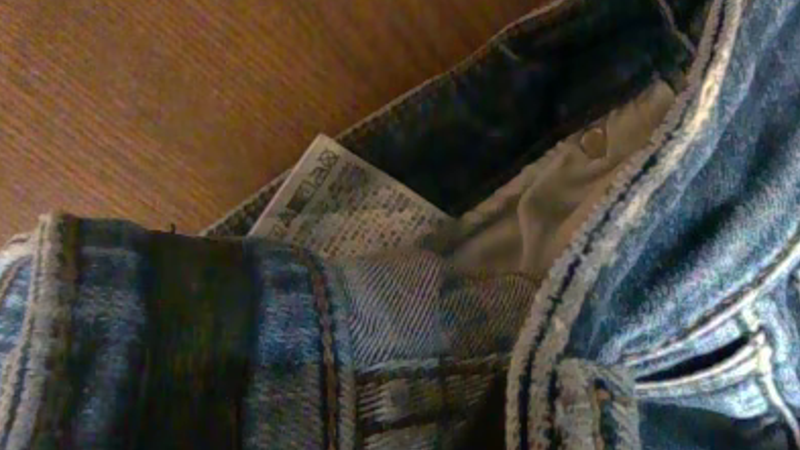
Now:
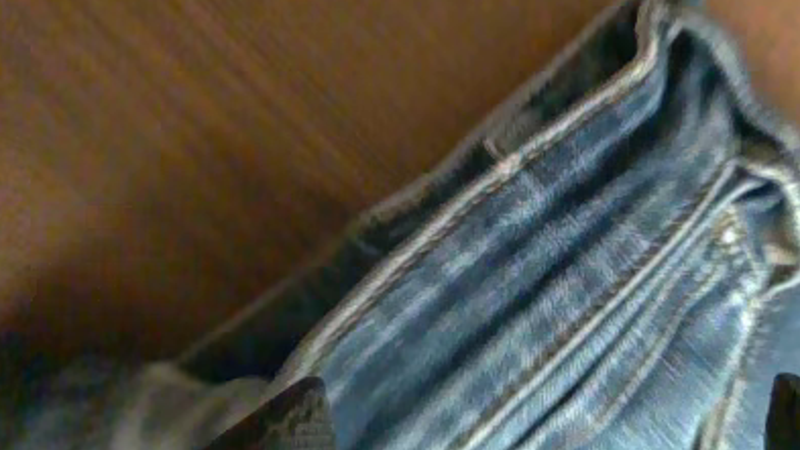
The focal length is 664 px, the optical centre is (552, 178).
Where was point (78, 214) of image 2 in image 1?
[235, 2]
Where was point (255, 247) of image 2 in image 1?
[387, 50]
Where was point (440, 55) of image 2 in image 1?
out of view
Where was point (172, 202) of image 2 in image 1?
out of view
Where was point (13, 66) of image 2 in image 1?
out of view
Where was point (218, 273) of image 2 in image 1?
[353, 71]
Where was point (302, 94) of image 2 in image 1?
out of view
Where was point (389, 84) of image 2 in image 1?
out of view
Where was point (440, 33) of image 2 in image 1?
out of view
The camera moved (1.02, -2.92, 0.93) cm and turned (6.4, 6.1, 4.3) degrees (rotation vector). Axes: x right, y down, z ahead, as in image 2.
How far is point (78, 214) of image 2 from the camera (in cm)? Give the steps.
Match in image 1: (235, 2)
Lens distortion: small
Without the rotation = (235, 2) rotated by (-6.4, -6.1, -4.3) degrees = (141, 99)
Shift in y = 99 - 214 = -115 px
Pixels from centre = 99 - 178 = -79 px
Depth = (focal length * move down - pixels from centre * move ahead) / shift = (664 * (-2.92) - (-79) * 0.93) / (-115) = (-1938.88 - (-73.47)) / (-115) = -1865.41 / (-115) = 16.2 cm
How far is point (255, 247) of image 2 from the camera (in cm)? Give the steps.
Match in image 1: (387, 50)
Lens distortion: small
Without the rotation = (387, 50) rotated by (-6.4, -6.1, -4.3) degrees = (306, 138)
Shift in y = 138 - 247 = -109 px
Pixels from centre = 138 - 178 = -40 px
Depth = (focal length * move down - pixels from centre * move ahead) / shift = (664 * (-2.92) - (-40) * 0.93) / (-109) = (-1938.88 - (-37.2)) / (-109) = -1901.68 / (-109) = 17.4 cm
